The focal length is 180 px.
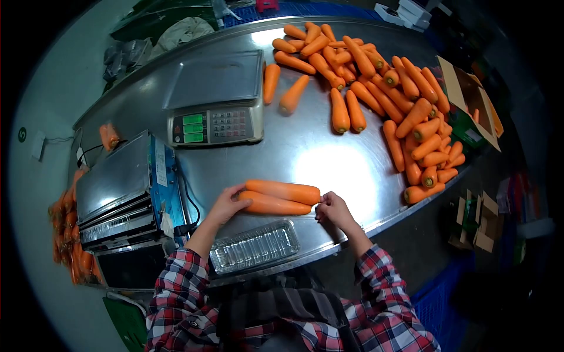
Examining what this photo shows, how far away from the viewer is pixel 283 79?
64.1cm

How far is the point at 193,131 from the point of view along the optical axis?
0.512 meters

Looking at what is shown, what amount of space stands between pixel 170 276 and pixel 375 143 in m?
0.692

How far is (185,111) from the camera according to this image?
485 mm

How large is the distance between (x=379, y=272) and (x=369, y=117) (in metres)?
0.513

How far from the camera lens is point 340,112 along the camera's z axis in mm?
545

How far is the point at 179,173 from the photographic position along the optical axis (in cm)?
51.4

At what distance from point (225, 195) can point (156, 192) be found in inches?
7.19

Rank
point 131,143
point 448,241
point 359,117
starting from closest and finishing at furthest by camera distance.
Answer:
point 131,143 → point 359,117 → point 448,241

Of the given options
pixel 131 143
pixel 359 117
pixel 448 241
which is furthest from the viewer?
pixel 448 241

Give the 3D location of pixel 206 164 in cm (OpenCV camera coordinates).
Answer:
(-26.3, -3.9, 55.8)

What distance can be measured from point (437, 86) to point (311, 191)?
21.82 inches

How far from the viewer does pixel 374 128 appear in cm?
58.0

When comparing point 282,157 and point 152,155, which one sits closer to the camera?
point 152,155

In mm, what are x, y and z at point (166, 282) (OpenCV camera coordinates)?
(-217, 195, 234)

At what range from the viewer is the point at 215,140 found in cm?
52.3

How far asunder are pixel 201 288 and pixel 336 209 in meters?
0.359

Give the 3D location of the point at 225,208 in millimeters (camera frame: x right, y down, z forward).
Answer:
(-139, 74, 396)

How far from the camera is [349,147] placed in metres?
0.558

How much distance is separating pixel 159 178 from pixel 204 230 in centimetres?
19.7

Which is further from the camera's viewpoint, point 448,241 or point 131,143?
point 448,241

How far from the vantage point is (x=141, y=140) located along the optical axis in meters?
0.362
